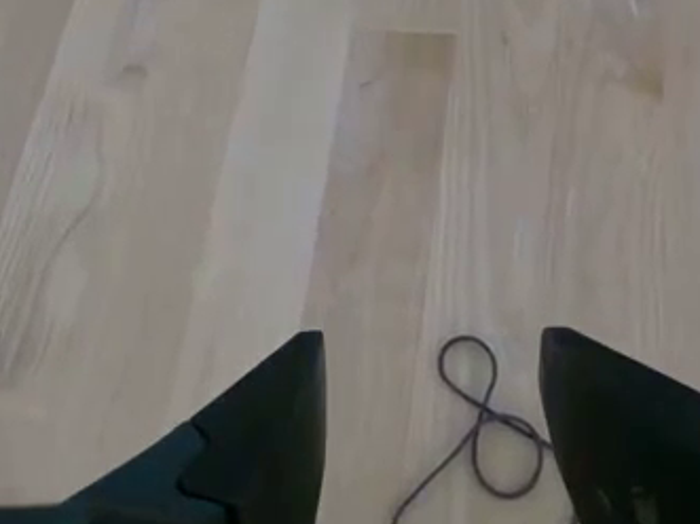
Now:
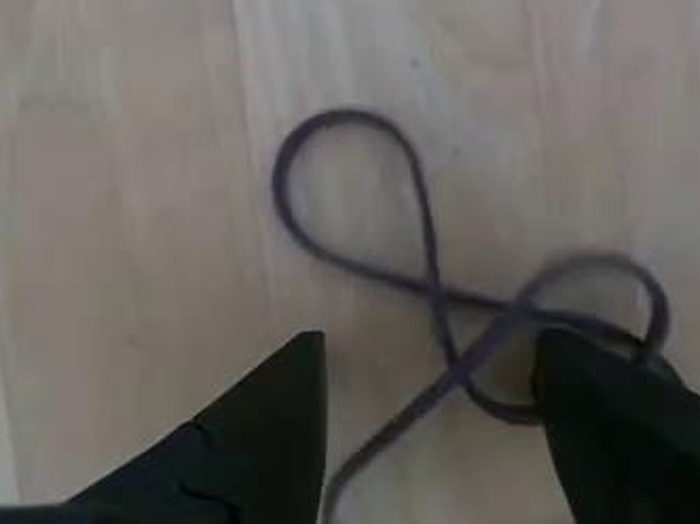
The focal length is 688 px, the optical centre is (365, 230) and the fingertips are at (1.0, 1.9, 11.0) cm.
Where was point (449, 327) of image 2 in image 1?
[483, 427]
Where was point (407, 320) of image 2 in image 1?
[465, 418]
